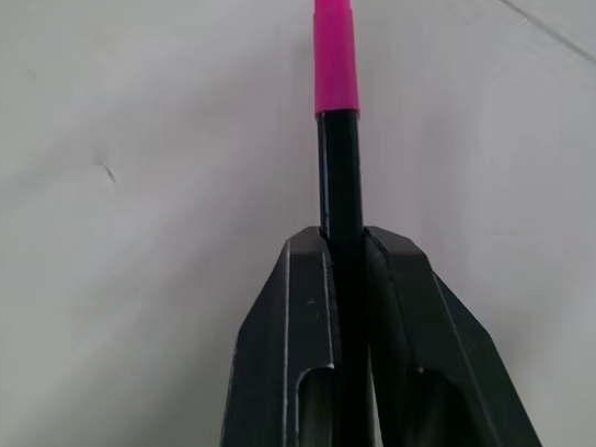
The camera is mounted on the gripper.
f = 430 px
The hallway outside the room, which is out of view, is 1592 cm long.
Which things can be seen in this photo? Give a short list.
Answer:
Gripper jaws, a black and pink stick-like object, a pale surface
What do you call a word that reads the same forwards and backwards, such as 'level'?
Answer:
A palindrome
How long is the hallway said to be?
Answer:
1592 cm
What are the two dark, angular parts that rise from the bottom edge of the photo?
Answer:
They are the jaws of the gripper.
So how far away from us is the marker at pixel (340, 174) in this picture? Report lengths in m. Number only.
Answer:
0.092
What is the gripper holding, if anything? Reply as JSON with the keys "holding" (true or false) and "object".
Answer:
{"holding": true, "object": "slim black rod with a bright pink end"}
